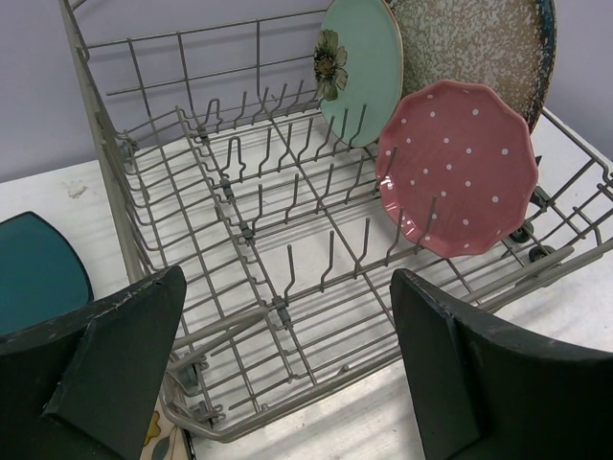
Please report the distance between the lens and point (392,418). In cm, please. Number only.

39.1

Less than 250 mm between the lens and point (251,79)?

No

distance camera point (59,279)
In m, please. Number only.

0.432

